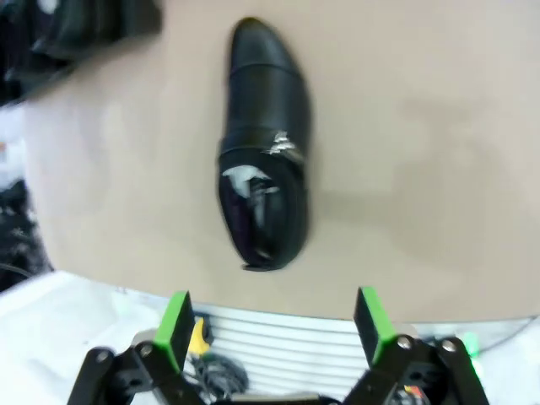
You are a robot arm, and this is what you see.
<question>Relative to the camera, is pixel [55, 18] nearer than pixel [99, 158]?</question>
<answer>Yes</answer>
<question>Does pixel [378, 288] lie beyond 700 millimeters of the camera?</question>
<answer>No</answer>
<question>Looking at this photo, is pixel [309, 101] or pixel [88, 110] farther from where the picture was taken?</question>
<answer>Pixel [88, 110]</answer>
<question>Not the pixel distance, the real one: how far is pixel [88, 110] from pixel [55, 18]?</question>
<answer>Approximately 236 millimeters</answer>
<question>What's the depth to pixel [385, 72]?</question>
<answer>Approximately 285 millimeters</answer>
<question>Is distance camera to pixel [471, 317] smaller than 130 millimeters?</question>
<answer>No</answer>
